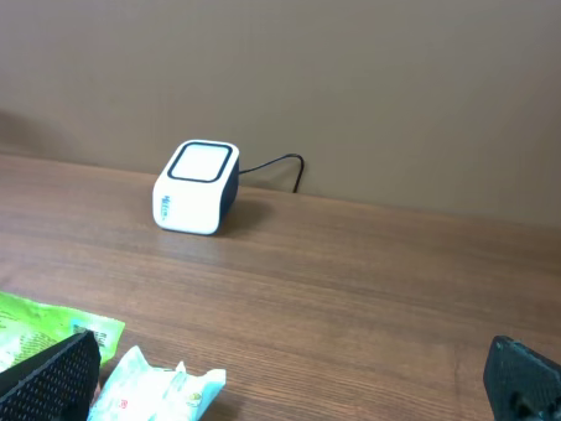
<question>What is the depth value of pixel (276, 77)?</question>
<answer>573 mm</answer>
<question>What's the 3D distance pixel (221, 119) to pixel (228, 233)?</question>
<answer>202 mm</answer>
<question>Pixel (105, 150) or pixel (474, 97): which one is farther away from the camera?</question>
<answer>pixel (105, 150)</answer>
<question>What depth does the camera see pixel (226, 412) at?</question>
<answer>288 mm</answer>
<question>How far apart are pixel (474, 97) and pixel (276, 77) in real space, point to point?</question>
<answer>270 mm</answer>
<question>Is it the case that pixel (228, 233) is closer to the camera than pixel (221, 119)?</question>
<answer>yes</answer>
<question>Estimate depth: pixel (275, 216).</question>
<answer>567 mm</answer>
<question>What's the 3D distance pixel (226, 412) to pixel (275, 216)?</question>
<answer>312 mm</answer>
